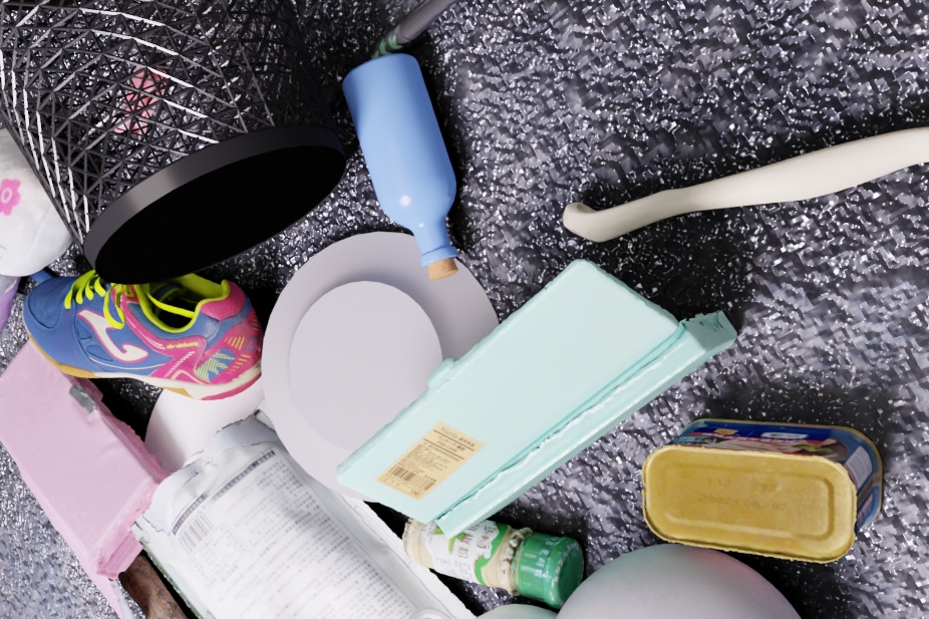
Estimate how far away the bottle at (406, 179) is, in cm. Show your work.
Edge pixels: (374, 58), (444, 276)
True size ≈ 13.7 cm
Apparent size = √((444 − 374)² + (276 − 58)²) = 229 px
Focal length ≈ 920 px
Distance from the camera = focal length × true size ÷ apparent size = 920 × 13.7 ÷ 229 = 55.0 cm
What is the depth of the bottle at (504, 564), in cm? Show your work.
Edge pixels: (405, 524), (582, 579)
True size ≈ 11.3 cm
Apparent size = √((582 − 405)² + (579 − 524)²) = 185 px
Distance from the camera = focal length × true size ÷ apparent size = 920 × 11.3 ÷ 185 = 56.2 cm
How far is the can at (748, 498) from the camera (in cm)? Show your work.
Edge pixels: (642, 481), (883, 497)
True size ≈ 11.8 cm
Apparent size = √((883 − 642)² + (497 − 481)²) = 242 px
Distance from the camera = focal length × true size ÷ apparent size = 920 × 11.8 ÷ 242 = 44.9 cm
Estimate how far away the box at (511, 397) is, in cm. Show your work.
Edge pixels: (339, 482), (734, 332)
True size ≈ 22.0 cm
Apparent size = √((734 − 339)² + (482 − 332)²) = 423 px
Distance from the camera = focal length × true size ÷ apparent size = 920 × 22.0 ÷ 423 = 47.8 cm
